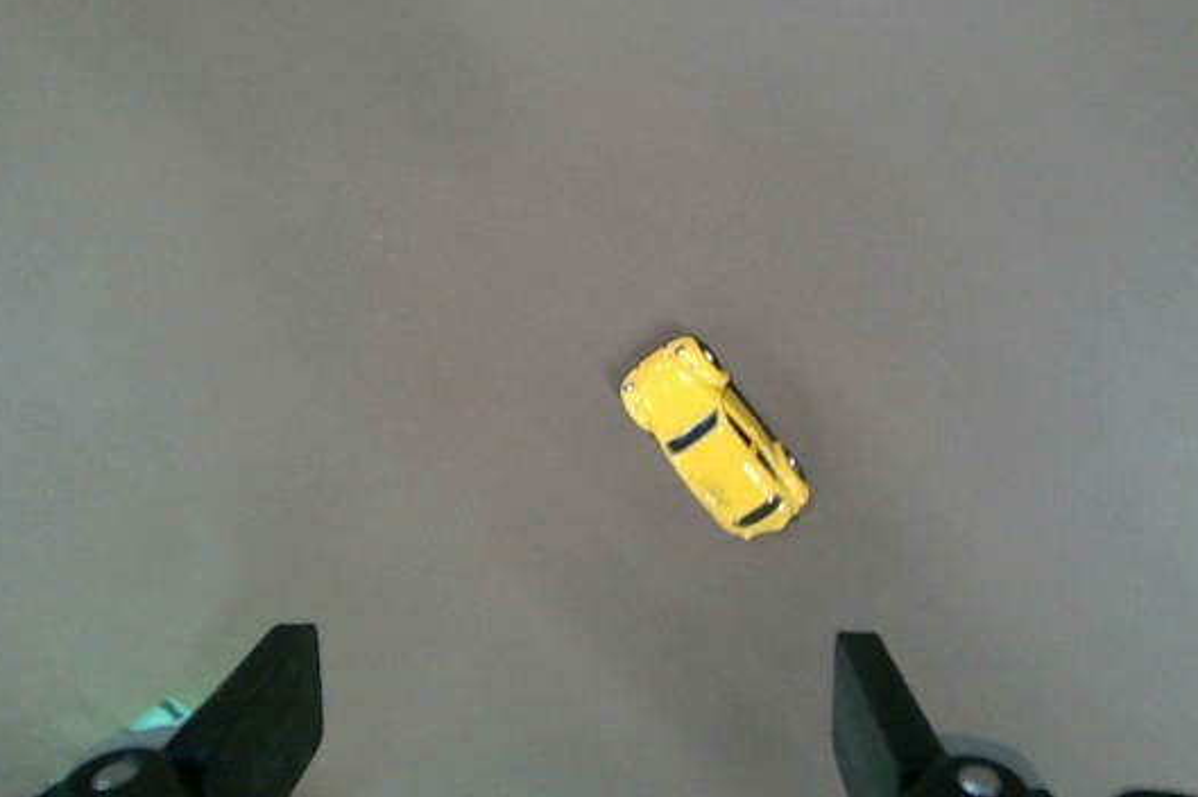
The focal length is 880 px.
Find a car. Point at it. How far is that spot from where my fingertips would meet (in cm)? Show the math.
Where the fingertips would meet: at (584, 648), depth ≈ 16.4 cm
Car: at (685, 399), depth ≈ 40.5 cm
Ahead = object depth - fingertip depth = 40.5 - 16.4 = 24.1 cm
Right of the fingertips ≈ 3.1 cm
Down from the fingertips ≈ -2.7 cm
Straight-line distance = sqrt(ahead^2 + right^2 + down^2) = sqrt(24.1^2 + 3.1^2 + (-2.7)^2) = 24.4 cm
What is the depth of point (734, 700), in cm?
46.9
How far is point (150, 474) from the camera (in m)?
0.49
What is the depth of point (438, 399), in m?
0.45
